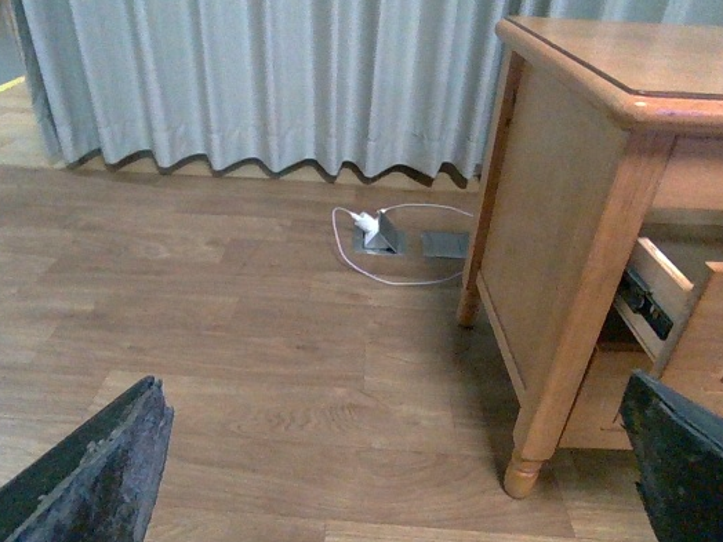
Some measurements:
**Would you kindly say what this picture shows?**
It shows a room with a brown wood-look floor, a pale grey-blue curtain at the back, and a piece of furniture with an open drawer on the right.

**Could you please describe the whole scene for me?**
A piece of brown furniture with a drawer pulled open stands on the right of a wood-look floor, and a long pale curtain hangs across the back. Near the curtain, a white cable is plugged into a raised outlet in the floor. Two dark gripper fingers reach in from the lower left and lower right edges.

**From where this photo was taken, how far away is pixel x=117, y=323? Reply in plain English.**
It's 39.4 in away.

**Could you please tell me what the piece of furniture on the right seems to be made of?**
It seems to be made of wood.

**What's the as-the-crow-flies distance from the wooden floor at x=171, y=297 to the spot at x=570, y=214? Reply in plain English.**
They're about 31.4 in apart.

